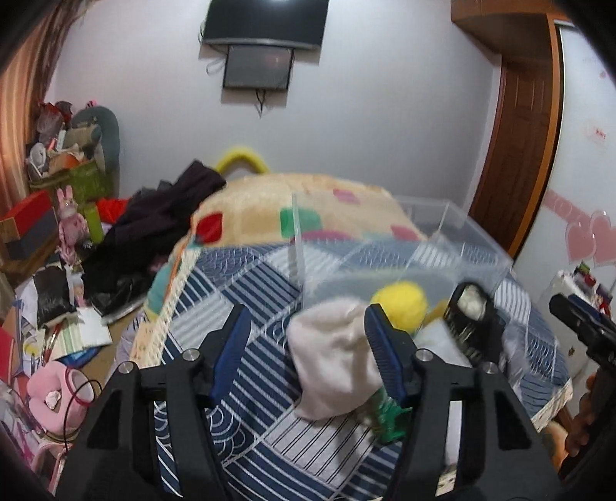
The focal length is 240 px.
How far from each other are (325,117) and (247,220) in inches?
46.11

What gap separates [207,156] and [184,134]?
22.1 centimetres

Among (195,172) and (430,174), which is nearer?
(195,172)

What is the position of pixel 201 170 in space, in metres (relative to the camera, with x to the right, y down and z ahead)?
(-0.393, -0.290, 0.773)

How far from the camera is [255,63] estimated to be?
1041mm

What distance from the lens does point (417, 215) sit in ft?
1.122

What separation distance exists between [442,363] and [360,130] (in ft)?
5.519

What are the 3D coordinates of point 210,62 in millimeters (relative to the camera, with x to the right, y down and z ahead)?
(-600, -1142, 1017)

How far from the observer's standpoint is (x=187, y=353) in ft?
0.231

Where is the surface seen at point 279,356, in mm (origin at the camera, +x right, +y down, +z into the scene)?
(-27, 97, 198)

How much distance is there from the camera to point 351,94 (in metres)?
1.316

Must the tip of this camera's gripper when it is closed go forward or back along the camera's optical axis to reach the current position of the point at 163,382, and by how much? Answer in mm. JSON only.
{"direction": "back", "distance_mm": 71}

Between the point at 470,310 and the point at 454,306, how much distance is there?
0.031 metres

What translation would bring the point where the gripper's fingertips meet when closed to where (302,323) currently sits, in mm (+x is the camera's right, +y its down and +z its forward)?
(-4, 17, 29)

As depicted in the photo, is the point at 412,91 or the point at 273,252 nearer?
the point at 273,252

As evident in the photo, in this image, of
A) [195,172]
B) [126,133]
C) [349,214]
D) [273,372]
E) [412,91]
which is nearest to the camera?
[273,372]

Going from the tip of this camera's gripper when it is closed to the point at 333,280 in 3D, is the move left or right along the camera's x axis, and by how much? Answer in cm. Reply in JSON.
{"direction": "right", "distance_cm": 2.0}

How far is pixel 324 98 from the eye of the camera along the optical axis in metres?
1.308

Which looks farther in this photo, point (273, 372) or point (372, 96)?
point (372, 96)

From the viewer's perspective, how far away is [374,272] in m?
0.191

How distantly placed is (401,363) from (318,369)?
0.077 m

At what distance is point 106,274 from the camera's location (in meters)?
0.466

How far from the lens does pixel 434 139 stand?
1.593 metres

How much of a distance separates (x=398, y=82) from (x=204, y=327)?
1829 millimetres

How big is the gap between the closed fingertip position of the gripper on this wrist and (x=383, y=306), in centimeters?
6.8

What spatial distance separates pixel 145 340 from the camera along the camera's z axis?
339mm

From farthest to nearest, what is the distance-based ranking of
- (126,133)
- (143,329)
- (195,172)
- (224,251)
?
(126,133) → (195,172) → (143,329) → (224,251)
